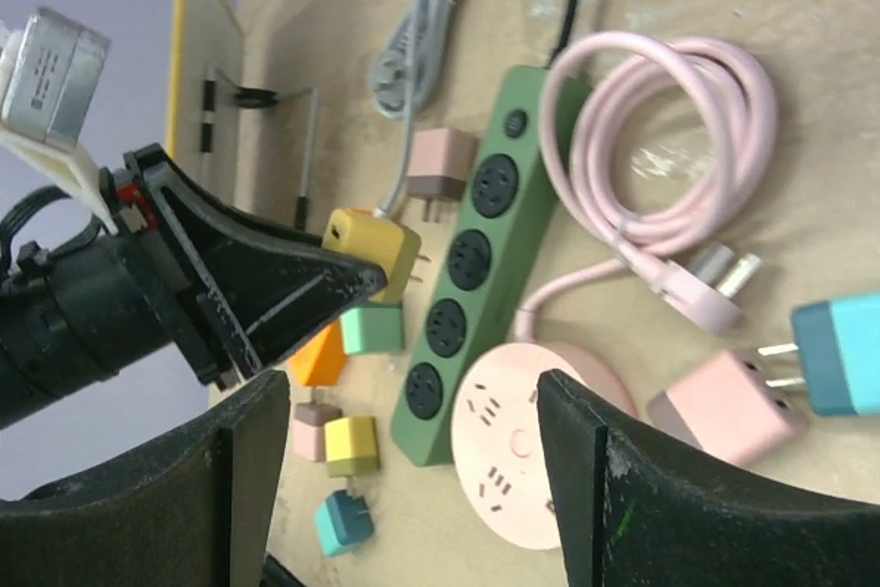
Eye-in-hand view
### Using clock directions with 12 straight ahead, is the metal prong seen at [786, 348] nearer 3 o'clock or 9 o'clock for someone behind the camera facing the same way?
3 o'clock

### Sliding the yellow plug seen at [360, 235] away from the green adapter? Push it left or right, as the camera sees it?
left

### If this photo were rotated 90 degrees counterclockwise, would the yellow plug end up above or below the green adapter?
below

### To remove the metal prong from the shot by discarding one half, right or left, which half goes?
right

